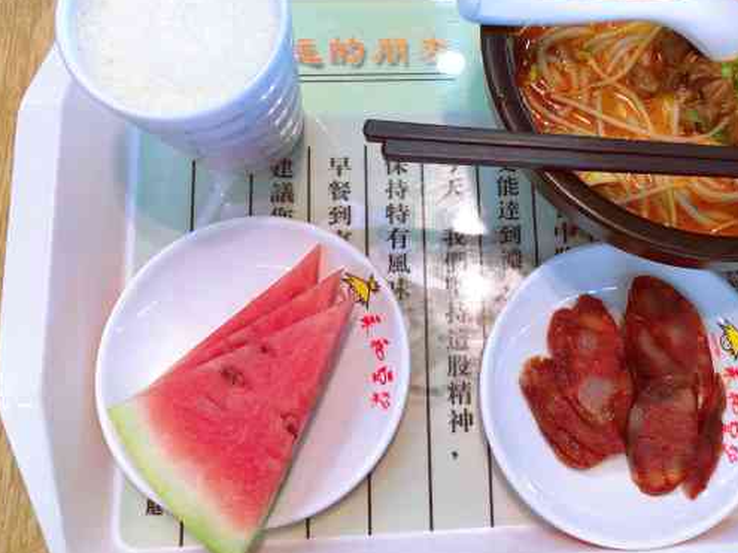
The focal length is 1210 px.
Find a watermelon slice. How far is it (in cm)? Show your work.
Pixel: (231, 430)
Edge pixels: (169, 507), (342, 295)
Size in pixels = sqrt((342 - 169)^2 + (507 - 295)^2) = 274 px
True size: about 11.1 cm
Distance = focal length * true size / size in pixels = 1210 * 11.1 / 274 = 49.0 cm
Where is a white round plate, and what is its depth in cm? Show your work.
Pixel: (225, 289)
Edge pixels: (136, 275), (395, 427)
Size in pixels = sqrt((395 - 136)^2 + (427 - 275)^2) = 300 px
True size: about 12.8 cm
Distance = focal length * true size / size in pixels = 1210 * 12.8 / 300 = 51.6 cm
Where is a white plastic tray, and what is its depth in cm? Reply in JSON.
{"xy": [94, 266], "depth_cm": 51.3}
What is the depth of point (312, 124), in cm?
55.0
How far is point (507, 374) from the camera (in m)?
0.520
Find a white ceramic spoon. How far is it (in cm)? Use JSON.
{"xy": [680, 12], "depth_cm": 49.9}
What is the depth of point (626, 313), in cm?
53.2
